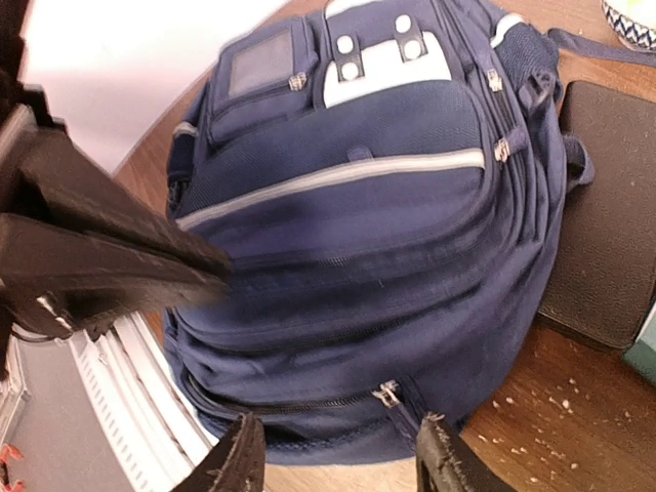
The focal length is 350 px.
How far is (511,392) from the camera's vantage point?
193 mm

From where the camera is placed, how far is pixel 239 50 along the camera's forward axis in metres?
0.366

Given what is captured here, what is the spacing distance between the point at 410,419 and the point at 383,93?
22.1 centimetres

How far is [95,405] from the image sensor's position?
0.985 ft

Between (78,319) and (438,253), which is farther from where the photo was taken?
(438,253)

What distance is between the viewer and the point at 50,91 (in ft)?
1.258

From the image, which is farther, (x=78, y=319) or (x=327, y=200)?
(x=327, y=200)

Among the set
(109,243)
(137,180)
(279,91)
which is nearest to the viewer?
(109,243)

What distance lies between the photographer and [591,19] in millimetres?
292

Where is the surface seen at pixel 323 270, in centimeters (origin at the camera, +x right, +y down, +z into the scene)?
(-0.5, 1.3, 17.4)

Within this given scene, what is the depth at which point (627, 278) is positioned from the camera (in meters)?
0.162

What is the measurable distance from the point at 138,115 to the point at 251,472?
59.1 cm

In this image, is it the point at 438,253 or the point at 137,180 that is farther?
the point at 137,180

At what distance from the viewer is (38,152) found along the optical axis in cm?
7.9

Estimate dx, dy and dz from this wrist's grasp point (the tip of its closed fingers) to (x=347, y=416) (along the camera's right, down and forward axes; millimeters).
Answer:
(5, 28, 61)

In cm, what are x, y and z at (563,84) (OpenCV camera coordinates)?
(23.1, -16.0, 27.0)

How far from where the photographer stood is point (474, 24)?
264 millimetres

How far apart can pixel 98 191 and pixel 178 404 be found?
25.2 centimetres

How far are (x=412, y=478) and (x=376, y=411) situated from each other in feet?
0.310

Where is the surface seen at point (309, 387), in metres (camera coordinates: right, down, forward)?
(-0.011, 0.069, 0.156)

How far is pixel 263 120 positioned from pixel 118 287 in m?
0.249

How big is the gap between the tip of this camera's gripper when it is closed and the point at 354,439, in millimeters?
71

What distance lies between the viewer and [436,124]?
0.201 m

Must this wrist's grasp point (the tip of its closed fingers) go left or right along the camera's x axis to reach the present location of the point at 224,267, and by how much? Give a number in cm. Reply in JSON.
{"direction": "left", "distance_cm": 4.1}

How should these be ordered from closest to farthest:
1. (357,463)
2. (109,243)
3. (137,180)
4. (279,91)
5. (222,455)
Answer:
1. (222,455)
2. (109,243)
3. (357,463)
4. (279,91)
5. (137,180)

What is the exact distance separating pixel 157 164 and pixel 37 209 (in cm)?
39.4

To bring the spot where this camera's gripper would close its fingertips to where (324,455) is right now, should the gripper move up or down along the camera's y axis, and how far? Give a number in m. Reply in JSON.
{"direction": "down", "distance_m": 0.053}
